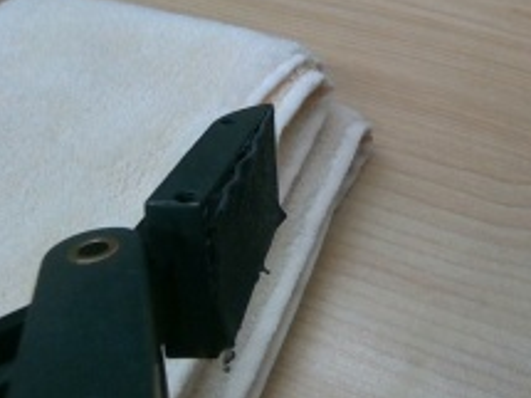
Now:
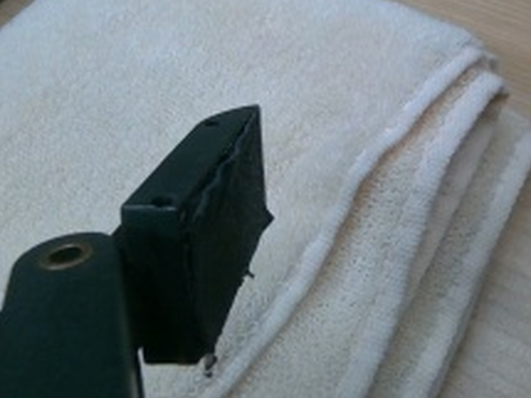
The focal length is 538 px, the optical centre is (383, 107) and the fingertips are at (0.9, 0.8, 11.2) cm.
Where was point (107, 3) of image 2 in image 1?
[4, 44]
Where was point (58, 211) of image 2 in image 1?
out of view
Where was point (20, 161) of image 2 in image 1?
out of view
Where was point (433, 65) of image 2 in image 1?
[270, 67]
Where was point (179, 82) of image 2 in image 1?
[68, 101]
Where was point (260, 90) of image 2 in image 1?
[138, 100]
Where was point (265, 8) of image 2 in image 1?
[141, 39]
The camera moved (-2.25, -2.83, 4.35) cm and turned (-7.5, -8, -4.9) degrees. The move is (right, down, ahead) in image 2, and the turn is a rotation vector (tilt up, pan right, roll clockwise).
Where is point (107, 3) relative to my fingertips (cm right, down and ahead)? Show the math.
Same point in image 1: (4, 44)
Lens distortion: small
Without the rotation = (4, 44) rotated by (7.5, 8, 4.9) degrees = (108, -48)
Disparity in y = -48 − 3 = -51 px
Pixels from centre = -48 − 107 = -155 px
Depth = (focal length × move down − pixels from centre × move ahead) ÷ disparity = (538 × (-2.83) − (-155) × 4.35) ÷ (-51) = (-1522.54 − (-674.25)) ÷ (-51) = -848.29 ÷ (-51) = 16.6 cm
Right of the camera = (x − centre x) × depth ÷ focal length = (107 − 383) × 16.6 ÷ 538 = -8.5 cm
Down from the camera = (y − centre y) × depth ÷ focal length = (3 − 107) × 16.6 ÷ 538 = -3.2 cm
From the fingertips = (right, down, depth) − fingertips = (-8.5, -3.2, 16.6) − (0.9, 0.8, 11.2) = (-9.4, -4.0, 5.4) cm
Between the fingers? no
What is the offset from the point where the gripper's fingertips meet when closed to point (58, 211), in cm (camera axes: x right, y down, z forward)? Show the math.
Same point in image 1: out of view, so can't triangulate
Depth ≈ 13.7 cm
Right of the camera = (x − centre x) × depth ÷ focal length = (58 − 383) × 13.7 ÷ 538 = -8.3 cm
Down from the camera = (y − centre y) × depth ÷ focal length = (211 − 107) × 13.7 ÷ 538 = 2.6 cm
From the fingertips = (right, down, depth) − fingertips = (-8.3, 2.6, 13.7) − (0.9, 0.8, 11.2) = (-9.2, 1.8, 2.5) cm
Between the fingers? no
